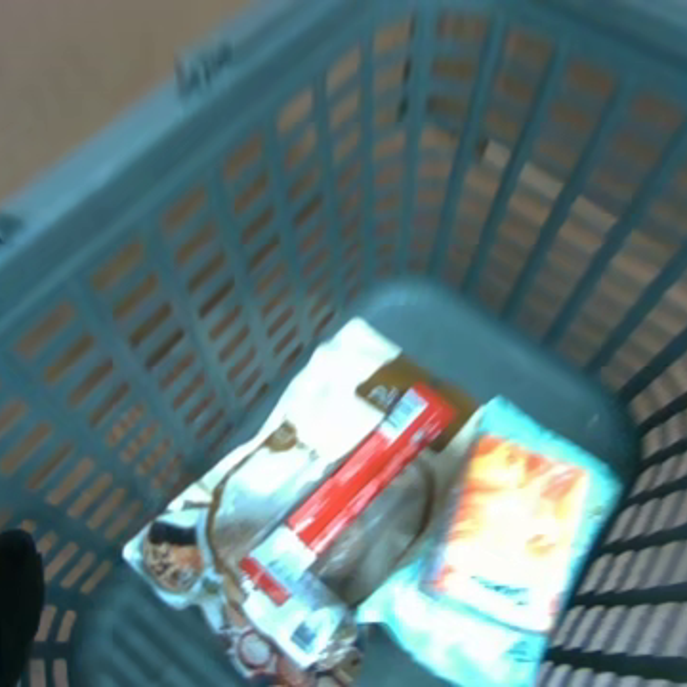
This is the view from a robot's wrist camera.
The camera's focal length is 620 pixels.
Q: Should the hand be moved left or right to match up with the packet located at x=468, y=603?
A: right
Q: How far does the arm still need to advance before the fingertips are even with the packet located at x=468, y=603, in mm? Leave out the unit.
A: 118
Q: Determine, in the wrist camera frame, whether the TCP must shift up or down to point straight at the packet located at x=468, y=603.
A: down
